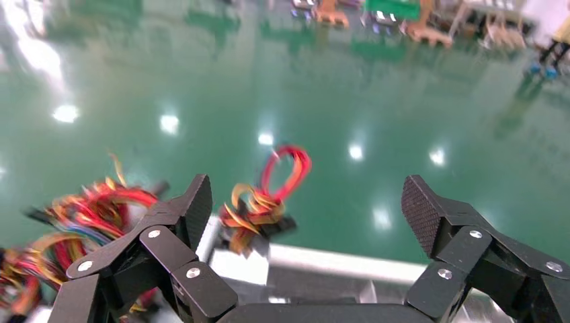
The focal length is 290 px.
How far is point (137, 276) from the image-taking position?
9.3 centimetres

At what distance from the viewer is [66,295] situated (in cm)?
7.3

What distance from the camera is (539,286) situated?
0.082 metres

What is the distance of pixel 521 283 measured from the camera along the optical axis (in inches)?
3.43

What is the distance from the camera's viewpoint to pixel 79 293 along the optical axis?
0.242 ft

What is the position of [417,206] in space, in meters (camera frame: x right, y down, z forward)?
(0.058, 0.018, 0.130)

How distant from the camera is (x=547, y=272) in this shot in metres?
0.082

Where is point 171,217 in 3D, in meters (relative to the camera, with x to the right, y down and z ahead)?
(-0.043, 0.019, 0.109)

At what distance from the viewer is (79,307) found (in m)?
0.070

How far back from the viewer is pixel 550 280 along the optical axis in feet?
0.260

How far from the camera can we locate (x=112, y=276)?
85mm
